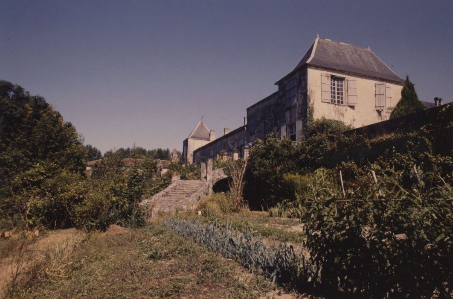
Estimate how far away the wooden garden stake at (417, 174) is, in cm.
319.9
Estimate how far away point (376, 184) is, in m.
3.417
